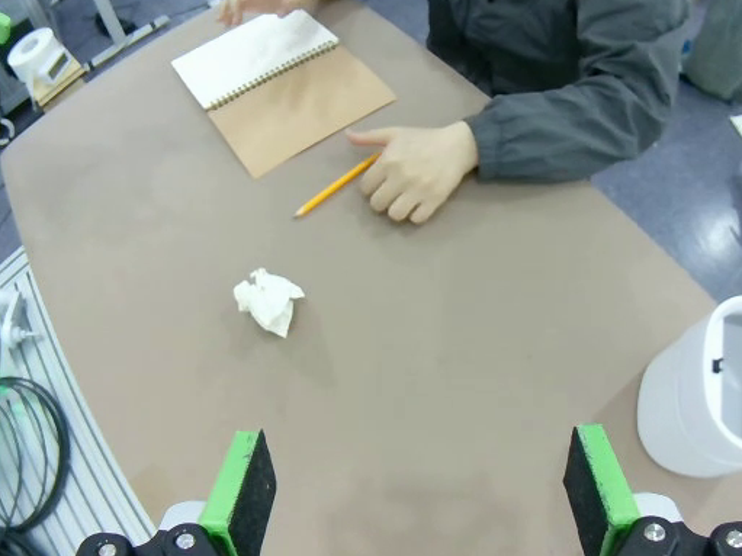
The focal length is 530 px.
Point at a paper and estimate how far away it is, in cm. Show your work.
Position in the image: (265, 295)
Opposite edges: (256, 321), (277, 276)
Span in the image = √((277 - 256)² + (321 - 276)²) = 50 px
True span ≈ 4.9 cm
Distance = focal length · true span / span in the image = 530 · 4.9 / 50 = 51.9 cm
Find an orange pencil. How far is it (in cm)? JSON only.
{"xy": [362, 167], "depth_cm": 58.5}
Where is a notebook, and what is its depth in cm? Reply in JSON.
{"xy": [278, 83], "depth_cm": 64.4}
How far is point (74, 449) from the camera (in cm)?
57.7
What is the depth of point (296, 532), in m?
0.429
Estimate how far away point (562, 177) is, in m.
0.571
